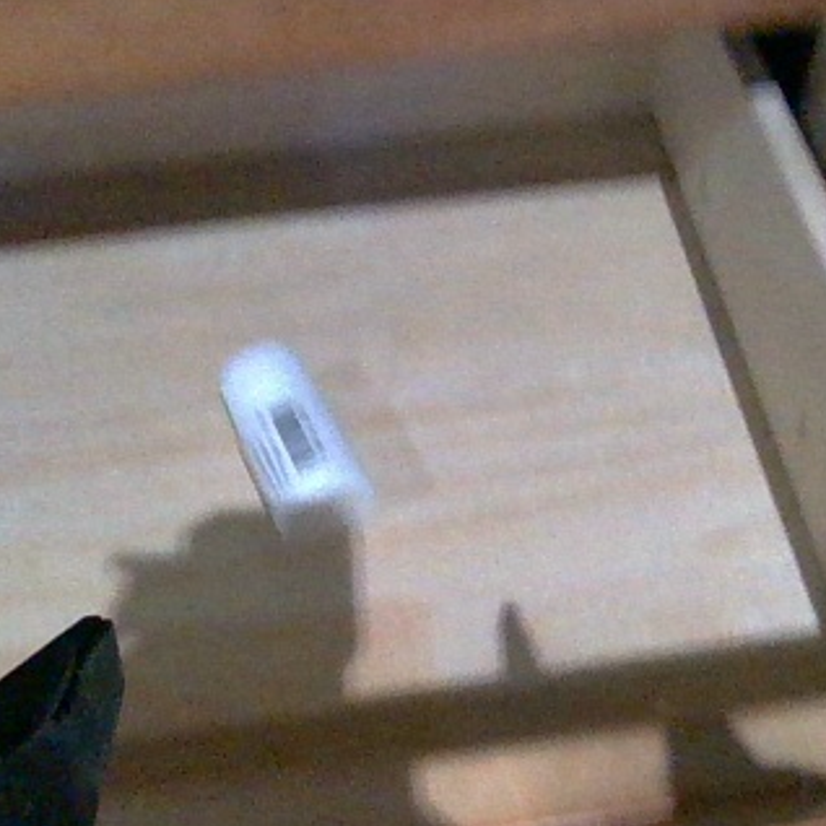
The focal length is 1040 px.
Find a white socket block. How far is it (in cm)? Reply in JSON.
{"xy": [300, 458], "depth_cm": 29.7}
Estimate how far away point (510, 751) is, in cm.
17.1
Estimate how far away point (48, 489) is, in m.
0.327
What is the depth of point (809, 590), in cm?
29.8
